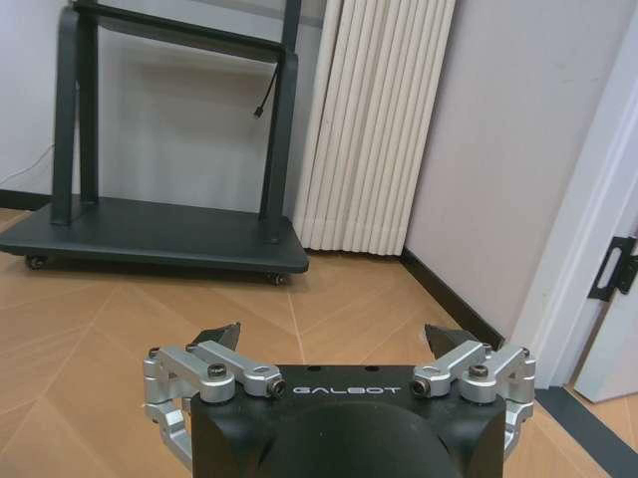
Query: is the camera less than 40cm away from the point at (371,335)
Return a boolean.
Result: False
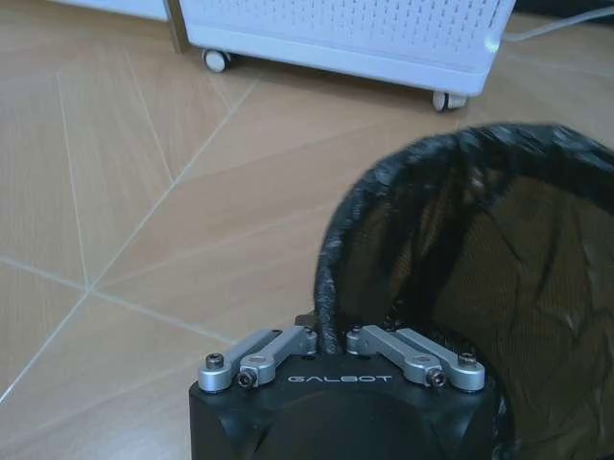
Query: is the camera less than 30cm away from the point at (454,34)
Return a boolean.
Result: False
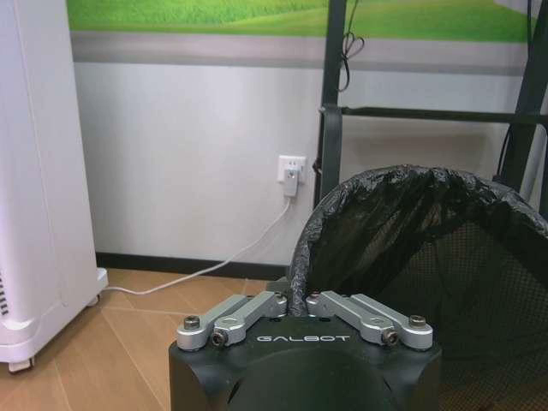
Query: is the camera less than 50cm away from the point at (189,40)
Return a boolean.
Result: False
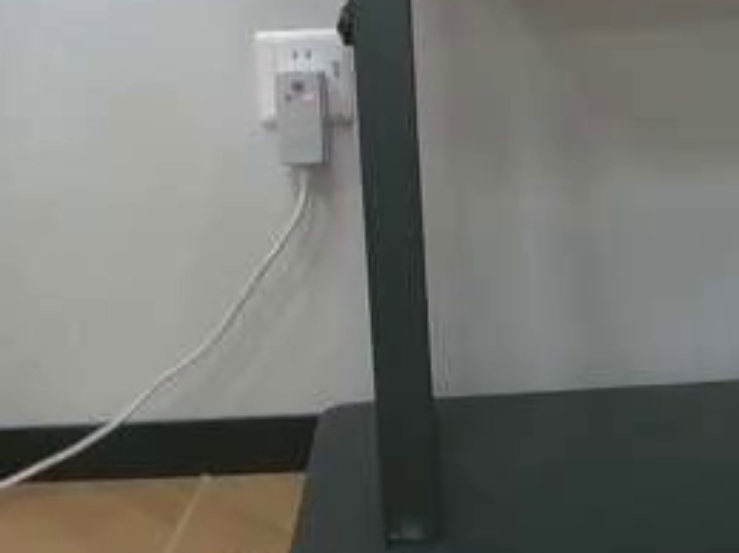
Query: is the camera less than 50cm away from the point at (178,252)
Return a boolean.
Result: False
